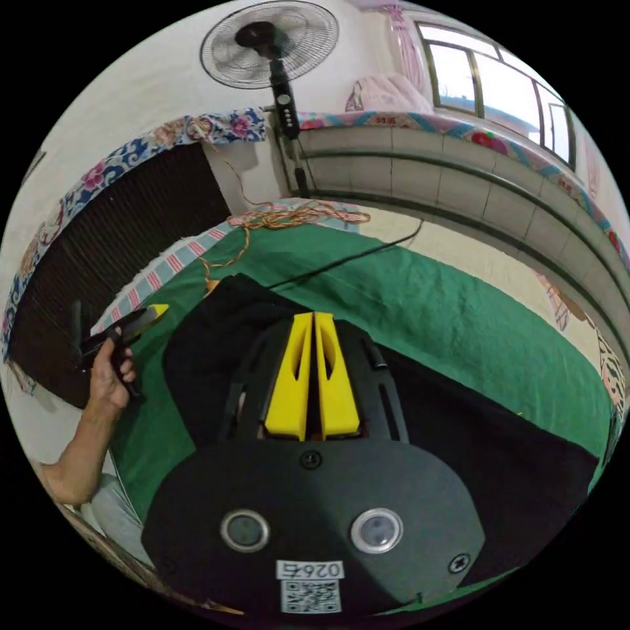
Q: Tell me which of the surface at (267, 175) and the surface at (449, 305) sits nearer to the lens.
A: the surface at (449, 305)
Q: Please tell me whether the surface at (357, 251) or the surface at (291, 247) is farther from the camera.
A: the surface at (291, 247)
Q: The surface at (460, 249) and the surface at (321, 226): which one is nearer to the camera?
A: the surface at (460, 249)
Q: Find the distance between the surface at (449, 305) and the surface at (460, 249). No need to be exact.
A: 198 millimetres
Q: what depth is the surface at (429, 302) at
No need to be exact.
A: 254 millimetres
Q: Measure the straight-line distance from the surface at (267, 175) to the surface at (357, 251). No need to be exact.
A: 953 millimetres
